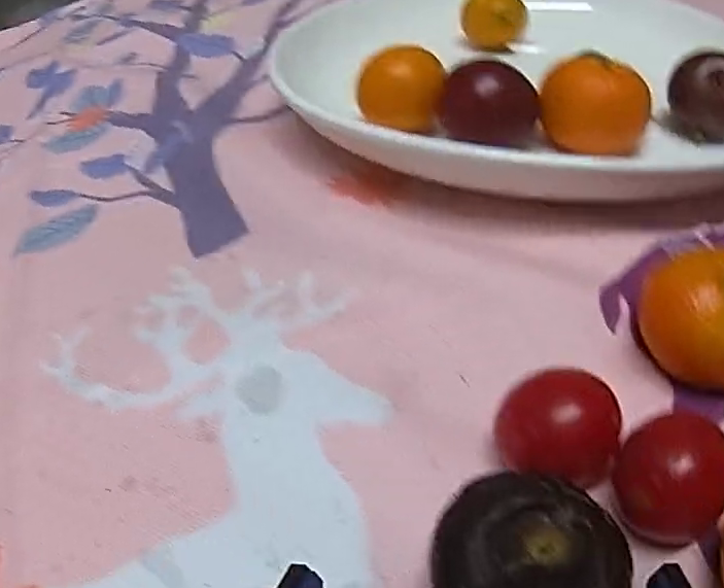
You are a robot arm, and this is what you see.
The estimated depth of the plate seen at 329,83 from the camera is 11.7 in.
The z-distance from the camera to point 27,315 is 8.7 in.
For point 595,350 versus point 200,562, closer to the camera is point 200,562.
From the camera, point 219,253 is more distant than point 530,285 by 1.4 in.
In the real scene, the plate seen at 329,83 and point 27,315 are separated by 6.7 in, point to point.
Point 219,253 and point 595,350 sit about 5.3 in from each other.
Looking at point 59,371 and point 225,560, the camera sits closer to point 225,560.
